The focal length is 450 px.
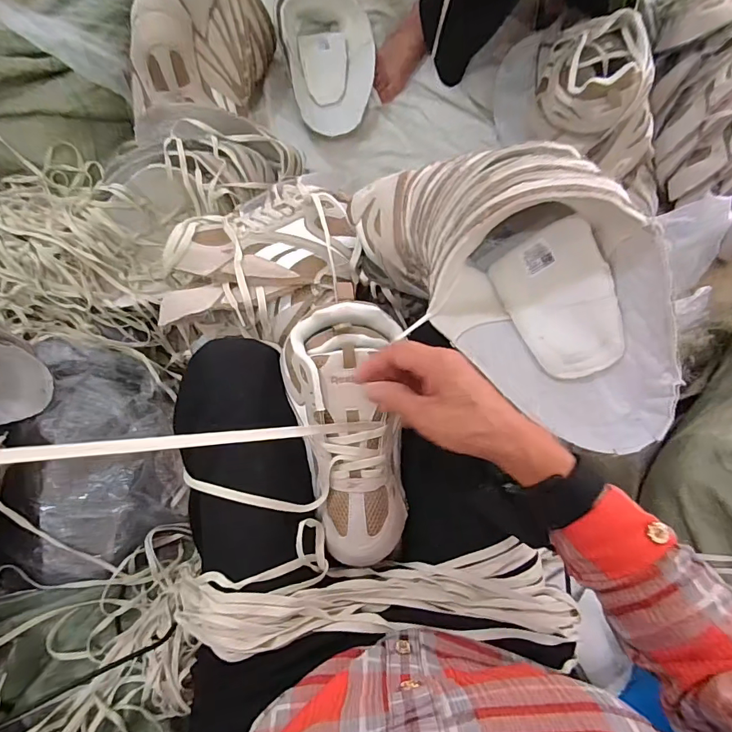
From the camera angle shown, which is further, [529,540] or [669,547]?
[529,540]

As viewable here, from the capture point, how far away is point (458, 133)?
0.969 meters

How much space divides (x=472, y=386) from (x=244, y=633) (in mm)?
283

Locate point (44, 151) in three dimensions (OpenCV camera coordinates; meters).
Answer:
(-0.548, -0.352, 0.802)

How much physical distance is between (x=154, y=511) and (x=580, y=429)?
0.567 meters

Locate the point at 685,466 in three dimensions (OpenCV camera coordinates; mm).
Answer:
(447, 148, 631)

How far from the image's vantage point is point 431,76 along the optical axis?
3.338 ft

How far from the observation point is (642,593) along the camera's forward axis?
0.269 metres

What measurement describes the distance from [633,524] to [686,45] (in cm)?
102.0

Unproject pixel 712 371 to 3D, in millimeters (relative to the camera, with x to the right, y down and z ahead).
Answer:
(592, 19, 797)

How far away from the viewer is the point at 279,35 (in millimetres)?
933

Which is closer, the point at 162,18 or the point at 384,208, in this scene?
the point at 384,208

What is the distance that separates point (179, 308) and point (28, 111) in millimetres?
570

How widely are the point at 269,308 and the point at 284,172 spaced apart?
0.330 metres

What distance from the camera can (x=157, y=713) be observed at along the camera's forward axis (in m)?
0.527

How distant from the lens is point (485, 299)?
443mm

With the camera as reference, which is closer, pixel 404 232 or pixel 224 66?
pixel 404 232

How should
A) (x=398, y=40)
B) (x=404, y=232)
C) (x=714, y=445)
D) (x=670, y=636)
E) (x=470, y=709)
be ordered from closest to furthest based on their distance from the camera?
(x=470, y=709)
(x=670, y=636)
(x=404, y=232)
(x=714, y=445)
(x=398, y=40)

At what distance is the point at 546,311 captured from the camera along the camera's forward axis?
0.420 m

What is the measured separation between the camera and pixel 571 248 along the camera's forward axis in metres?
0.406

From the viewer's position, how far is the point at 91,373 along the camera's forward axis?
679mm

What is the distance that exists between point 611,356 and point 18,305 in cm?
81.3

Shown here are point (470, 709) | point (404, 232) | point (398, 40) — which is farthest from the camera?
point (398, 40)
